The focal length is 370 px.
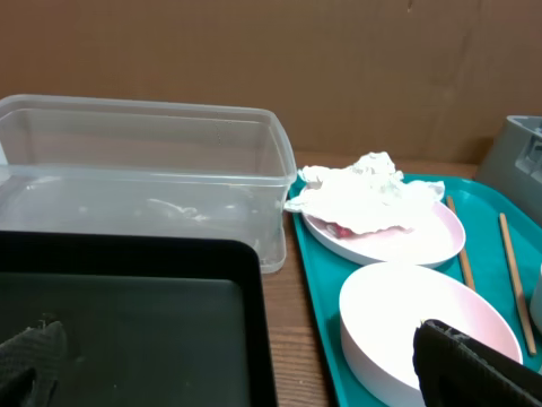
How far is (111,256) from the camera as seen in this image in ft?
1.037

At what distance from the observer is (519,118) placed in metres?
0.565

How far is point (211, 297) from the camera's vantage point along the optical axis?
0.323 metres

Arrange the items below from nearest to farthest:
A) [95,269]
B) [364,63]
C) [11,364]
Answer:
[11,364], [95,269], [364,63]

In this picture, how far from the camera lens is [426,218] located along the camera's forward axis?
1.543 feet

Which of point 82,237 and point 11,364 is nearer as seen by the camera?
point 11,364

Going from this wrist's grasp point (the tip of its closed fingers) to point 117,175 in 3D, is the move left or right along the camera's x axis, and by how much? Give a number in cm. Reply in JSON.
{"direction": "left", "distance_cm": 11.3}

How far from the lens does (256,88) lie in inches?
22.55

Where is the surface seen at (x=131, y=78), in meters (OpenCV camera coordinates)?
(-0.216, -0.193, 0.551)

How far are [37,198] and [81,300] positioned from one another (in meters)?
0.094

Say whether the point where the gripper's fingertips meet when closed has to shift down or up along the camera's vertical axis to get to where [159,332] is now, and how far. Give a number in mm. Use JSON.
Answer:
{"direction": "down", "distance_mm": 68}

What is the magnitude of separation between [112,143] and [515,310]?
0.467 m

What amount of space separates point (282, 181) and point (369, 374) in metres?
0.154

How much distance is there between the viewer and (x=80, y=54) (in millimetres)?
526

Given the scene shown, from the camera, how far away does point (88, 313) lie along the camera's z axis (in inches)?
11.34

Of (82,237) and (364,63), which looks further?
(364,63)

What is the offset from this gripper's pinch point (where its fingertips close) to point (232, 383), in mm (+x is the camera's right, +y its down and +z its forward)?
(-19, 94, 163)

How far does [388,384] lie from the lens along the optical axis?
9.23 inches

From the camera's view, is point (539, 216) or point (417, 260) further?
point (539, 216)

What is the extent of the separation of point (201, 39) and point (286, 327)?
1.388ft

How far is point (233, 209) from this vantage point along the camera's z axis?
0.314 m

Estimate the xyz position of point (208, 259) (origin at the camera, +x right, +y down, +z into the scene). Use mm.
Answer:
(-57, 50, 329)

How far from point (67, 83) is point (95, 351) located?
0.453 m

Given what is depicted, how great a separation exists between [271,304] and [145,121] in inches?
10.41

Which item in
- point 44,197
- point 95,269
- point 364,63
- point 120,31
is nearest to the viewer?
point 44,197

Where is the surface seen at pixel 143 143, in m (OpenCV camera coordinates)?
(-0.159, -0.075, 0.446)

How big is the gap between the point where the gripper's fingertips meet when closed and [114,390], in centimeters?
19.8
